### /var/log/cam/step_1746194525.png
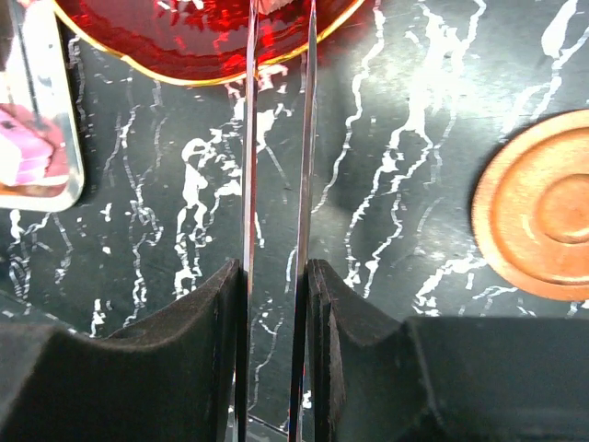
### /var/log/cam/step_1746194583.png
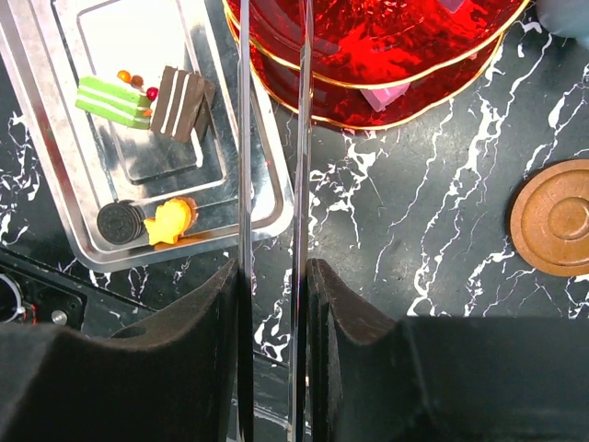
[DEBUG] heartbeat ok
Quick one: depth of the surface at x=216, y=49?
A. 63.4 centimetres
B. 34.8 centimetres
B.
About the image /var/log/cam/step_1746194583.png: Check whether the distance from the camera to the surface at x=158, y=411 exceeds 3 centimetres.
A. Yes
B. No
A.
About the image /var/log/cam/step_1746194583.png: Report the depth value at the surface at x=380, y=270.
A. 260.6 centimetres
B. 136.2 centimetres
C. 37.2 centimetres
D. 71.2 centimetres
C.
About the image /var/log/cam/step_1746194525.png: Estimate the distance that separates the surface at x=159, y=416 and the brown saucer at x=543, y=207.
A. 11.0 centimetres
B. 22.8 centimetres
B.
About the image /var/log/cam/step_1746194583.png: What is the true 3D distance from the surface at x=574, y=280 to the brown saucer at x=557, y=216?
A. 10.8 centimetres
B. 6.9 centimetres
B.
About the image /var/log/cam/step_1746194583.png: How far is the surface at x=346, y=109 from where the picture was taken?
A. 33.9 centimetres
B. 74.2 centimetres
A.
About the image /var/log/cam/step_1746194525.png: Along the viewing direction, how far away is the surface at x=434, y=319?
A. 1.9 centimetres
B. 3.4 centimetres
B.
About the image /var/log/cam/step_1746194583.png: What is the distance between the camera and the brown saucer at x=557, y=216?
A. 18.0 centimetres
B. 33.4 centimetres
B.
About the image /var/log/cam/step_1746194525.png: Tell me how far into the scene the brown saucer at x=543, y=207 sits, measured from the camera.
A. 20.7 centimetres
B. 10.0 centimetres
A.
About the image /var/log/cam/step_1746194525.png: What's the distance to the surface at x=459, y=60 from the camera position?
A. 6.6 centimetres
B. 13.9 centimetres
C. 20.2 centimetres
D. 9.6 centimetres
C.
